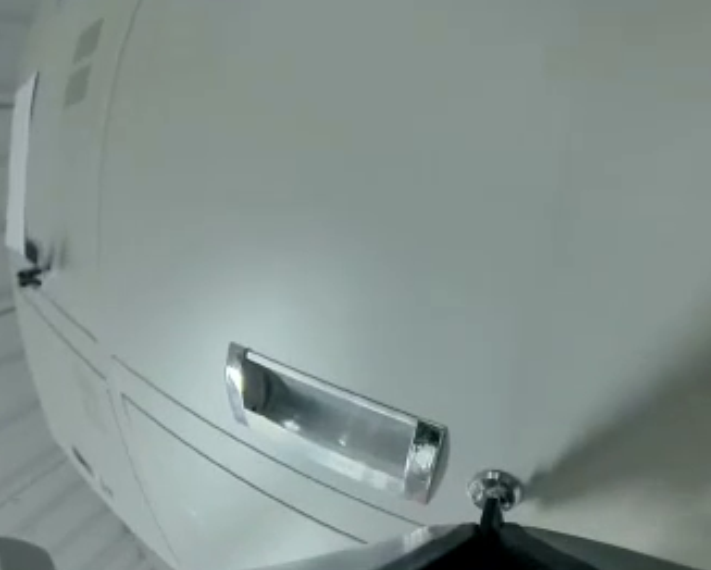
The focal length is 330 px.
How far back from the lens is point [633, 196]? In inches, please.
Approx. 2.9 in.

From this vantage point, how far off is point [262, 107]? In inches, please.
Approx. 5.6 in.

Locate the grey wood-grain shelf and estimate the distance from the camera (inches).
Not in view.

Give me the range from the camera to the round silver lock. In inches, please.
Approx. 3.9 in.

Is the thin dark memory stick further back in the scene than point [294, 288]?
Thin dark memory stick not visible.

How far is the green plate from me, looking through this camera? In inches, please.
Not found.

